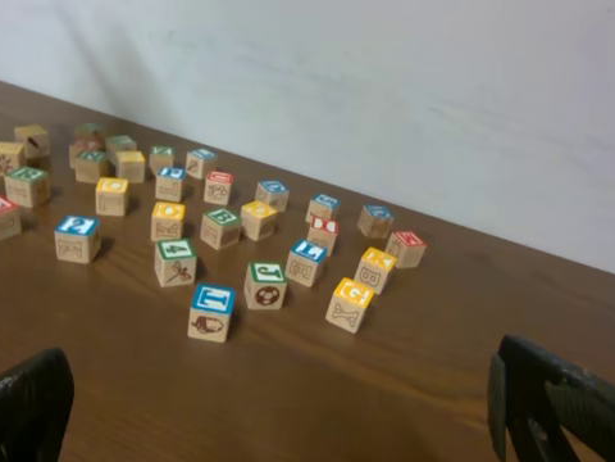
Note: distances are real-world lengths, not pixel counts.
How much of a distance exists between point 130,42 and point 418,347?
602mm

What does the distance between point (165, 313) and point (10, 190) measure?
0.23m

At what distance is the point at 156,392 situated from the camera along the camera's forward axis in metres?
0.27

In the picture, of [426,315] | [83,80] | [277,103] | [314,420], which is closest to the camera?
[314,420]

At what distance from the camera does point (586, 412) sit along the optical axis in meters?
0.07

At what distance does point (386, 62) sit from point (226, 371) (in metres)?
0.44

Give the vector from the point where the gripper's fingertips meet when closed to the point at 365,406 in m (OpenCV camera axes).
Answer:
(0.049, 0.092, 0.210)

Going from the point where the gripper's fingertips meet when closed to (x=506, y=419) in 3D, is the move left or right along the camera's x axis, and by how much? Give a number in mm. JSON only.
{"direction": "right", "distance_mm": 51}

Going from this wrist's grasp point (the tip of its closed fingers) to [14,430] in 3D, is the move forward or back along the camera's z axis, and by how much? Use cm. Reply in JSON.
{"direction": "back", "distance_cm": 2.6}

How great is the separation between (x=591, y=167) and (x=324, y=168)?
1.129 feet

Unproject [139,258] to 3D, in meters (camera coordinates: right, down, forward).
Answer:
(-0.161, 0.026, 0.384)

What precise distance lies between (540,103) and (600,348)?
290mm

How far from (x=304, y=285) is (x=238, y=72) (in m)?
0.36

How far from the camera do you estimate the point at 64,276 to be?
34.0 cm

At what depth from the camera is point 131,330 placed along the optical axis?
30.9cm

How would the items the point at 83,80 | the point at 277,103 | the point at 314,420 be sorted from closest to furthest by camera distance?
the point at 314,420 < the point at 277,103 < the point at 83,80

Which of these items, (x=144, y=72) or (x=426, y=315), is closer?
(x=426, y=315)

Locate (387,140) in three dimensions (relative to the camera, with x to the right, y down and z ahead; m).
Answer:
(0.112, -0.128, 0.597)

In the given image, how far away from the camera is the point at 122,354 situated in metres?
0.29

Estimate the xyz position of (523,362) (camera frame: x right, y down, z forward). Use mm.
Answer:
(44, 27, 88)

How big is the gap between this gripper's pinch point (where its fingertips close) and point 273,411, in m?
0.21

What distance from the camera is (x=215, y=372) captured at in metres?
0.30

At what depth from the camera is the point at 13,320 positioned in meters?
0.29

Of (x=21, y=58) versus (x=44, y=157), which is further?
(x=21, y=58)

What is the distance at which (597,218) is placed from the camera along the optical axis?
1.886 ft

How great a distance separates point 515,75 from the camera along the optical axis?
1.717ft

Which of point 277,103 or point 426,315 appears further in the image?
point 277,103
